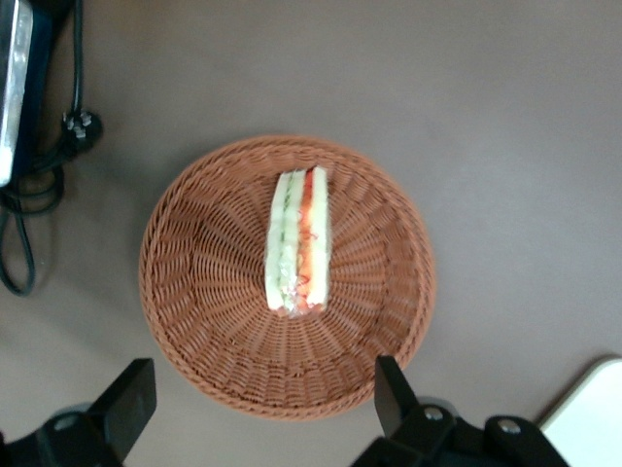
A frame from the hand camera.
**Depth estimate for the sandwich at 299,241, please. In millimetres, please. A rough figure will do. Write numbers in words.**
Three hundred twenty-two millimetres

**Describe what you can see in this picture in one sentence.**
A wrapped sandwich lies in a round brown wicker basket on a grey surface, with black gripper fingers at the bottom, a dark device with a black cable at the upper left and part of a white object at the lower right.

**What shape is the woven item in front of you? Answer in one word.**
Round

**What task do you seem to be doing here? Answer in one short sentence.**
I seem to be picking up or placing a wrapped sandwich in a wicker basket.

